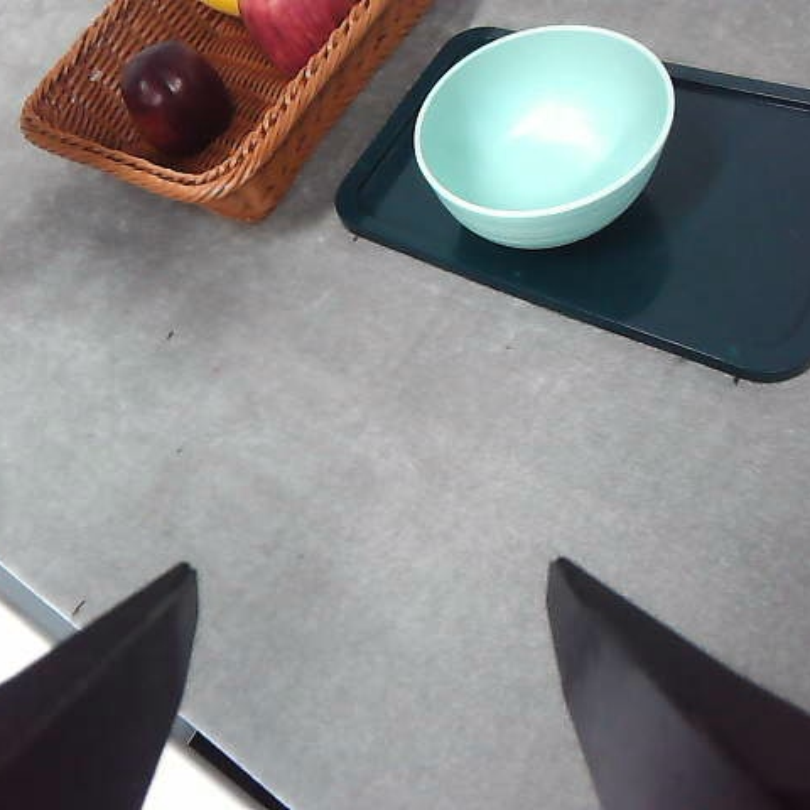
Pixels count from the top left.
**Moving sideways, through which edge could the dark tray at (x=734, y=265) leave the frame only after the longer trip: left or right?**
left

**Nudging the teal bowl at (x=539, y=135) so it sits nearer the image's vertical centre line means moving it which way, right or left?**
left

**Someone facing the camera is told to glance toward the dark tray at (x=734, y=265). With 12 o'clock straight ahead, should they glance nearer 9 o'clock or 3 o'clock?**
9 o'clock

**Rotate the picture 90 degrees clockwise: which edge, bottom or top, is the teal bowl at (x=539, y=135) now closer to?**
bottom

